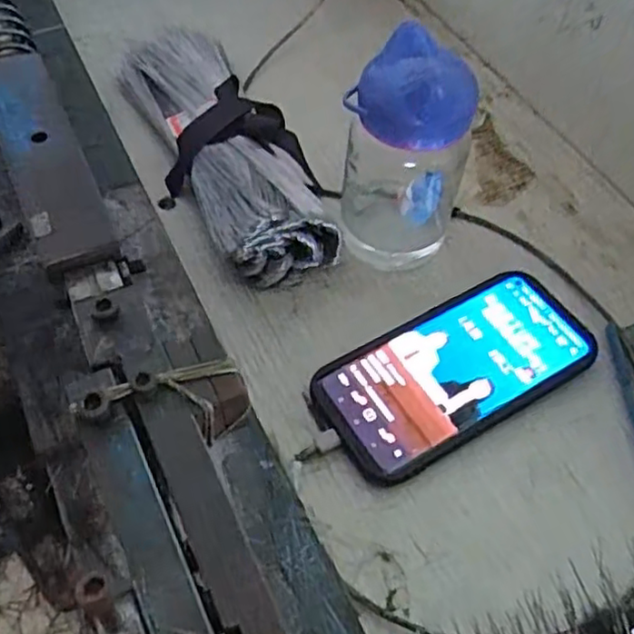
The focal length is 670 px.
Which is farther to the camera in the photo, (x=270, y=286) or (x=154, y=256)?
(x=270, y=286)

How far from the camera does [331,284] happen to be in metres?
0.439

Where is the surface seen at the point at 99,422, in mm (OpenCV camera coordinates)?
(-68, 33, 211)

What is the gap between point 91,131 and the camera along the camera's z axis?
1.475 feet

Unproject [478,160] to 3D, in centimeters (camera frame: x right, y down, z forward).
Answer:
(12.1, -11.8, 50.5)

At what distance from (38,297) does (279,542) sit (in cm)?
18.4

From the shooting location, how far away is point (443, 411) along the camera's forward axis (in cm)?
37.8

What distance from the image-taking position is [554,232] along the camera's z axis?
465 mm

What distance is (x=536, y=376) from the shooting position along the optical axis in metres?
0.390

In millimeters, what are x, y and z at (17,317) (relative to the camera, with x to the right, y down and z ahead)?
(-157, 0, 354)

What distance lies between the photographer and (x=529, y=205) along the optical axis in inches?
18.81

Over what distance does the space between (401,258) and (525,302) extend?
0.082 metres

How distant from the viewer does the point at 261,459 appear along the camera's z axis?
0.327 meters

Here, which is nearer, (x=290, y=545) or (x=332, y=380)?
(x=290, y=545)

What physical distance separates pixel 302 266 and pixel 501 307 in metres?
0.128

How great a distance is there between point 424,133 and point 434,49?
42 mm

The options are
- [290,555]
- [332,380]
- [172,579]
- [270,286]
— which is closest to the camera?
[172,579]

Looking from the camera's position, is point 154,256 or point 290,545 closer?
point 290,545

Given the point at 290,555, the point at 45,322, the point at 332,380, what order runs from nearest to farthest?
1. the point at 290,555
2. the point at 45,322
3. the point at 332,380

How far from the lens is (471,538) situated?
0.348m

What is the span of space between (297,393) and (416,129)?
0.529 feet

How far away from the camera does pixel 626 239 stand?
46.1cm

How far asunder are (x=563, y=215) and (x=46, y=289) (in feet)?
1.124
